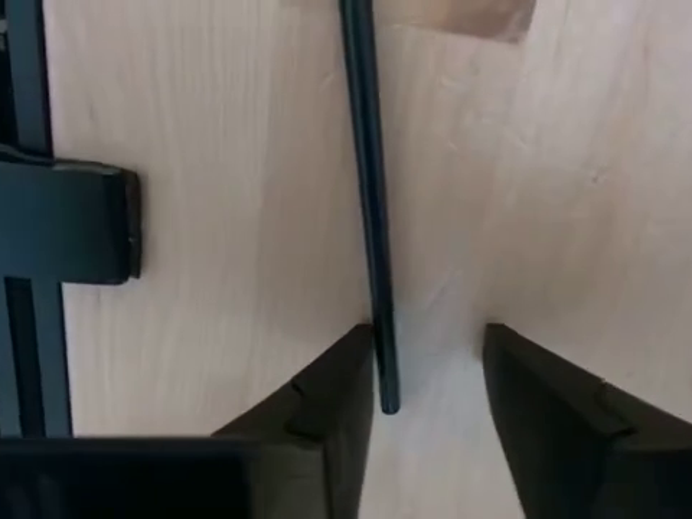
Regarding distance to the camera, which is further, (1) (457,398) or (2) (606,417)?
(1) (457,398)

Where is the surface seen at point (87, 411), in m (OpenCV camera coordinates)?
(-0.059, 0.035, 0.112)

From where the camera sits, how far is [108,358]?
104 millimetres

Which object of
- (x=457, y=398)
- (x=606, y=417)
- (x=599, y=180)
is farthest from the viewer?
(x=457, y=398)

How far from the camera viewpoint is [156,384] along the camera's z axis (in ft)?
0.350

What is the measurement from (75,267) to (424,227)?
6.9cm

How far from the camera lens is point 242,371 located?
0.100 meters

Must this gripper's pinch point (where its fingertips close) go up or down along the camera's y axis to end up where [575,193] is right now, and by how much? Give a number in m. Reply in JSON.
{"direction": "up", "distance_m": 0.031}

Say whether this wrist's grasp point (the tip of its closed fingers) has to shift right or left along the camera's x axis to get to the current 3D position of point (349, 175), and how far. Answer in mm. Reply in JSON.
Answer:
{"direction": "left", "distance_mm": 18}

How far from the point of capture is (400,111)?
8.0cm

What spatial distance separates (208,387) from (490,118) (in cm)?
7.9

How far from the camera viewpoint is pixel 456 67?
0.076 metres

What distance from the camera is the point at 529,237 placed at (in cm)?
8.5

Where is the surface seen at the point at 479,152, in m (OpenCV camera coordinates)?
(0.023, -0.019, 0.081)

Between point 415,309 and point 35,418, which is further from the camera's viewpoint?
point 35,418

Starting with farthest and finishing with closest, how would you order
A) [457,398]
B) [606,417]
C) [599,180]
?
[457,398]
[599,180]
[606,417]

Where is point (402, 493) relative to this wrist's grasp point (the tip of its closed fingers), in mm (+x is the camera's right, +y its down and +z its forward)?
(-5, 38, 5)

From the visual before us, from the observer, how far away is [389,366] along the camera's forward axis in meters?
0.095

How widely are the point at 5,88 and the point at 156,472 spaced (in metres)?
0.087

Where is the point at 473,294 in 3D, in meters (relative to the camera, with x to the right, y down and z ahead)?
(0.025, 0.007, 0.091)

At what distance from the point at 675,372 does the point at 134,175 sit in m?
0.113

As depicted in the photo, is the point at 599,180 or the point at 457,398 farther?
the point at 457,398

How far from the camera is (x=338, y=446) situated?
0.213 ft

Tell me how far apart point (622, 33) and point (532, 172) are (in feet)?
0.082

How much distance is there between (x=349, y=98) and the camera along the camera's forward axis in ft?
0.253

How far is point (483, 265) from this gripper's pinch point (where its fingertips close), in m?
0.028
